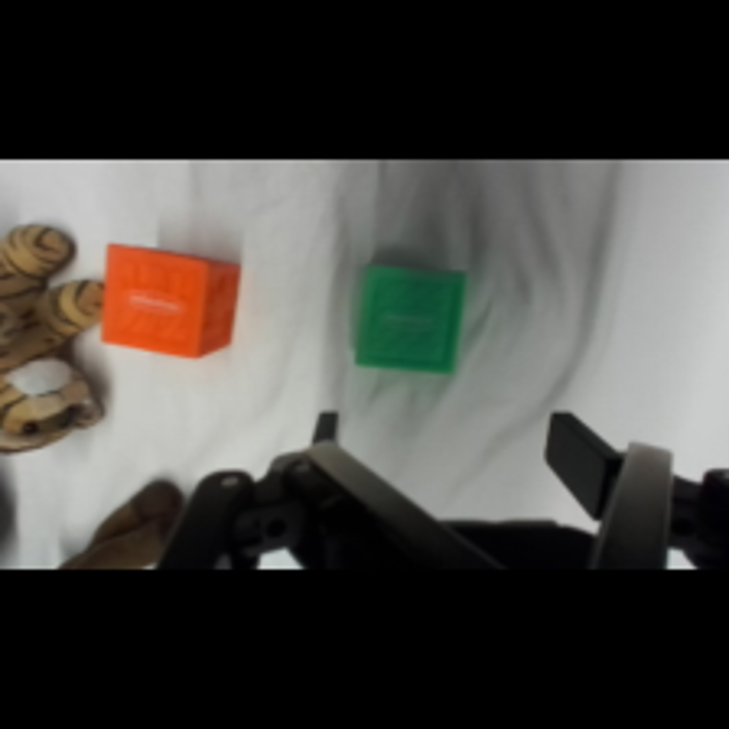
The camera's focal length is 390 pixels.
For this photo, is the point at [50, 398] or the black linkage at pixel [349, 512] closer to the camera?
The black linkage at pixel [349, 512] sits closer.

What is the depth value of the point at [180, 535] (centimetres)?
Looks like 8.2 cm.

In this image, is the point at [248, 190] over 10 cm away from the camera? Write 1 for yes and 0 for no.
1

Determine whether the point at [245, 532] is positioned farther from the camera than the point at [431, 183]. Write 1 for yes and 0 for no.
0

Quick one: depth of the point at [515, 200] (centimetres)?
I'd say 24.2 cm.

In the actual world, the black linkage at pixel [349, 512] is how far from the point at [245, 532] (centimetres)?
Straight line: 2.8 cm.

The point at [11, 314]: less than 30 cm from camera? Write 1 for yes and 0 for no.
1

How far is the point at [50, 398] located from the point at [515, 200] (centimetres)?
That's roughly 30.2 cm.

